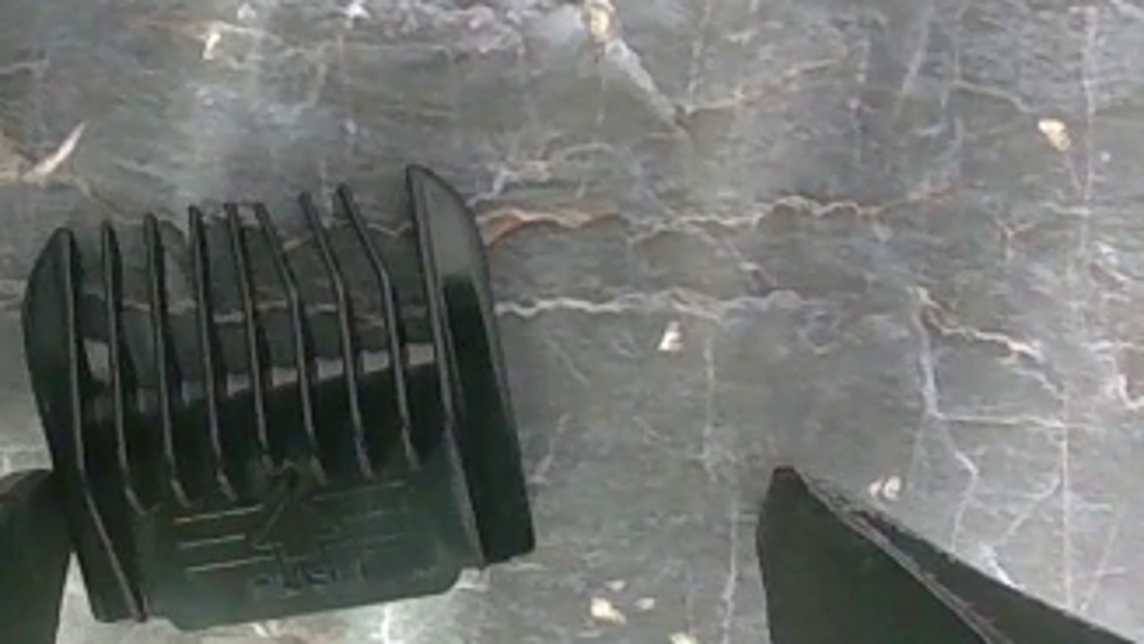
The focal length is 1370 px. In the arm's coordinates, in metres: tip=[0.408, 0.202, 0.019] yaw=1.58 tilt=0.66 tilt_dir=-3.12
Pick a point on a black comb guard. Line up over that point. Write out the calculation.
Black comb guard: at (278, 421)
Where the gripper would land: (412, 508)
Error right in the image ≈ -0.013 m
Error up in the image ≈ 0.013 m
Image right, in the arm's axes = (cos(yaw), sin(yaw)) = (cos(1.58), sin(1.58)) = (-0.009, 1.000)
Image up, in the arm's axes = (-sin(yaw), cos(yaw)) = (-1.000, -0.009)
Move = error right × image right + error up × image up = -0.013 × (-0.009, 1.000) + 0.013 × (-1.000, -0.009) = (-0.013, -0.013) m
New position = tip + move = (0.408, 0.202) + (-0.013, -0.013) = (0.395, 0.189) m
Length of the move = √((-0.013)² + (-0.013)²) = 0.018 m
Already lined up (within 0.02 m)? 0.018 < 0.02, so yes
